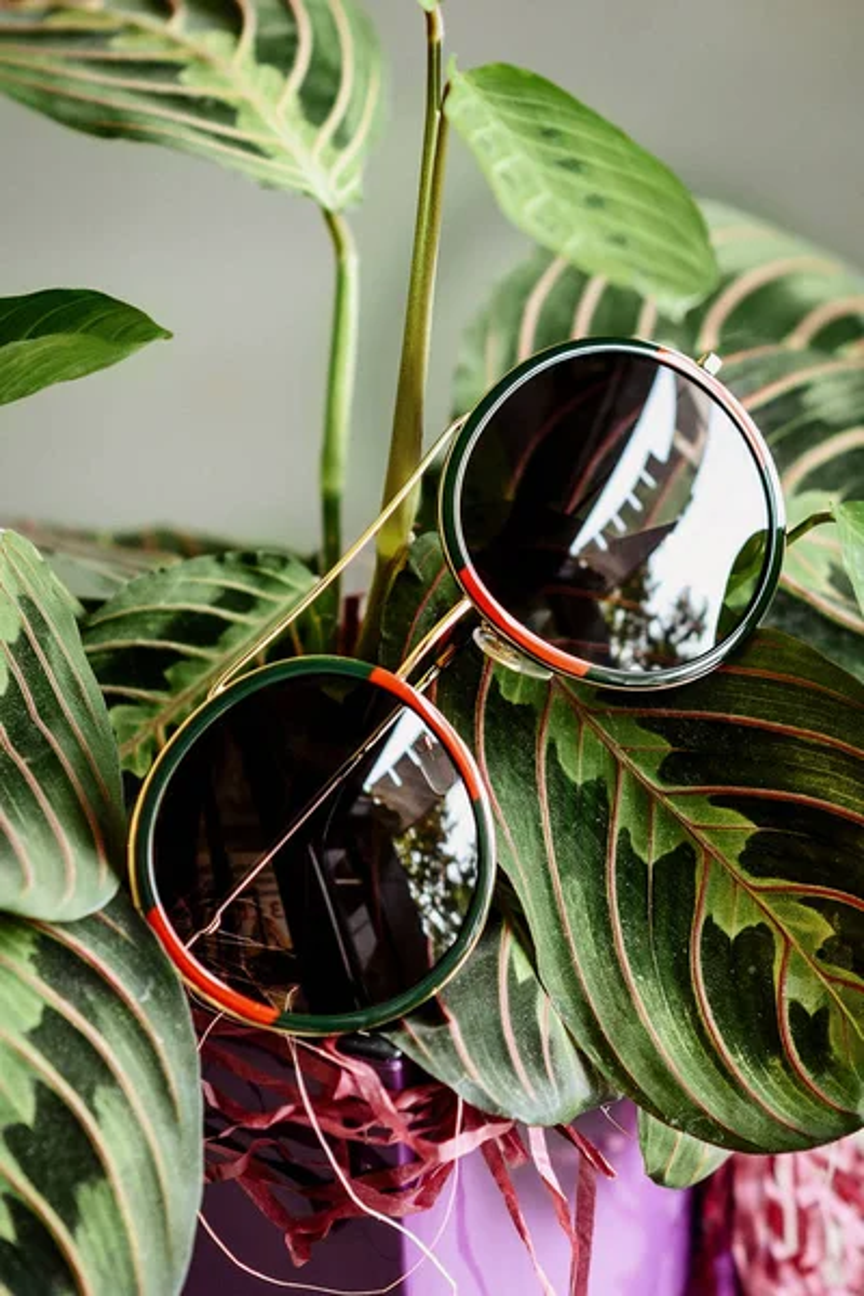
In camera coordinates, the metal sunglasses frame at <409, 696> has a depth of 27.1 cm.
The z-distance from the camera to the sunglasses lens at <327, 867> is 27.8 cm.
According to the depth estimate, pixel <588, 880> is 27.2 cm from the camera.
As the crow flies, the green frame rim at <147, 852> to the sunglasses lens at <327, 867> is 3.0 cm.
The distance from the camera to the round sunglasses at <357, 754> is 27.8 cm.
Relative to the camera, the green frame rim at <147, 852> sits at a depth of 26.4 cm.
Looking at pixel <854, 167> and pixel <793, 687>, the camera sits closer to pixel <793, 687>.
